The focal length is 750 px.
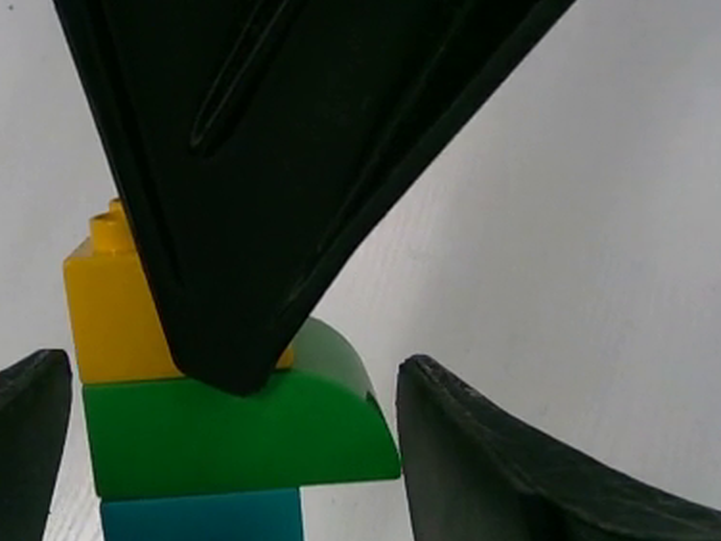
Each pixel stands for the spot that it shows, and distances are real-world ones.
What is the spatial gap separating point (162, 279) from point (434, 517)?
5.7 centimetres

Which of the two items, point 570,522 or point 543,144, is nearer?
point 570,522

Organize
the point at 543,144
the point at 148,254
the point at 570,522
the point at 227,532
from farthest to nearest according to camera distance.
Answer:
the point at 543,144 → the point at 227,532 → the point at 148,254 → the point at 570,522

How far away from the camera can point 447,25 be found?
0.086 meters

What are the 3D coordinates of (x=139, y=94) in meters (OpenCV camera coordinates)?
(-0.025, -0.020, 0.082)

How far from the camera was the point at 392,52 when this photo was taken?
8.6cm

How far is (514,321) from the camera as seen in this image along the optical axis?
34.0 cm

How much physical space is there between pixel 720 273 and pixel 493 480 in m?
0.300

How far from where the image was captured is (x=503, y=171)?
0.363m

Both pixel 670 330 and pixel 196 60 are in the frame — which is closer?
pixel 196 60

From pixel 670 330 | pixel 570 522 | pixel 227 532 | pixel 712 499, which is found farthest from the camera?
pixel 670 330

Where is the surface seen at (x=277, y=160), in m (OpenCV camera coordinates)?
(-0.010, -0.013, 0.089)

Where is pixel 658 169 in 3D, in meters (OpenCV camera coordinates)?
(0.136, -0.046, 0.368)

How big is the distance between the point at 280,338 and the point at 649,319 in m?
0.278

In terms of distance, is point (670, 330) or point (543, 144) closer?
point (670, 330)

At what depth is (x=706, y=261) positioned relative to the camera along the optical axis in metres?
0.355

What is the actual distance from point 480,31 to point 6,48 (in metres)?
0.358

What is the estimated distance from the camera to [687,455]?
0.327 m

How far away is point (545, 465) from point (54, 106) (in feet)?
1.106

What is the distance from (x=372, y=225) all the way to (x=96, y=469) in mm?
57

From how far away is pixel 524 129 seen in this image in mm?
371

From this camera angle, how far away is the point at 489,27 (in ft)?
0.273

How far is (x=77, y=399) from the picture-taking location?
0.311 metres
